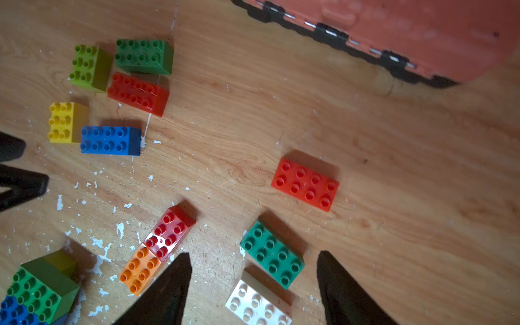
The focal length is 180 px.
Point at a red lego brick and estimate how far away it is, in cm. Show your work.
Position in the image: (309, 186)
Edge pixels: (276, 171), (334, 197)
Size in the image = √((334 − 276)² + (197 − 171)²) = 64 px
Actual size ≈ 6.4 cm
Depth = focal length × actual size / size in the image = 180 × 6.4 / 64 = 18.0 cm
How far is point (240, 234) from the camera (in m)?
0.216
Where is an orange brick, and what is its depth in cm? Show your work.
Position in the image: (143, 265)
Edge pixels: (127, 286), (152, 253)
Size in the image = √((152 − 127)² + (286 − 253)²) = 41 px
Actual size ≈ 4.5 cm
Depth = focal length × actual size / size in the image = 180 × 4.5 / 41 = 19.8 cm
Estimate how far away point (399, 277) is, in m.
0.191
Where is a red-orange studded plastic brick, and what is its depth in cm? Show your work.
Position in the image: (170, 230)
Edge pixels: (157, 223), (180, 241)
Size in the image = √((180 − 157)² + (241 − 223)²) = 29 px
Actual size ≈ 3.3 cm
Depth = focal length × actual size / size in the image = 180 × 3.3 / 29 = 20.5 cm
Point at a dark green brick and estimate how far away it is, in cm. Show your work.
Position in the image: (282, 263)
Edge pixels: (261, 265), (283, 242)
Size in the image = √((283 − 261)² + (265 − 242)²) = 32 px
Actual size ≈ 3.3 cm
Depth = focal length × actual size / size in the image = 180 × 3.3 / 32 = 18.6 cm
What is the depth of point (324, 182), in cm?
18.9
